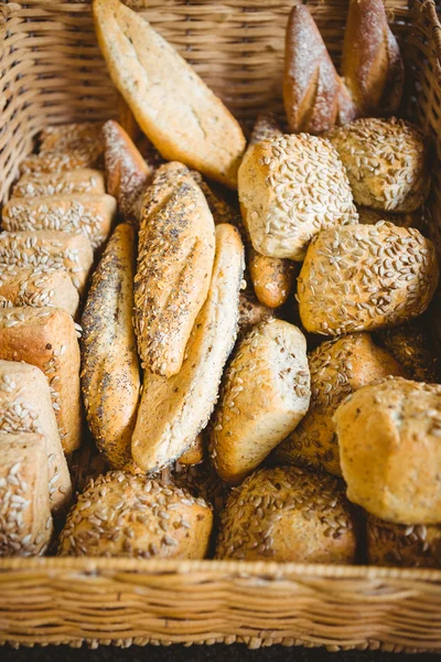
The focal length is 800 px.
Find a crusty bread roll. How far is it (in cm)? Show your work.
Location: (197, 369)
Endpoints: (151, 470), (237, 232)
Span in pixels = sqrt((237 - 151)^2 + (470 - 232)^2) = 253 px
Physical span ≈ 16.4 cm
Distance from the camera = focal length * physical span / span in pixels = 800 * 16.4 / 253 = 51.9 cm
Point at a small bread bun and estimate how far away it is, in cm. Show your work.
Location: (136, 520)
Endpoints: (67, 520), (212, 522)
Span in pixels = sqrt((212 - 67)^2 + (522 - 520)^2) = 145 px
Physical span ≈ 8.8 cm
Distance from the camera = focal length * physical span / span in pixels = 800 * 8.8 / 145 = 48.6 cm
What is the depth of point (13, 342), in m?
0.515
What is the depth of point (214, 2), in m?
0.650
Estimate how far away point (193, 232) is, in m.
0.553
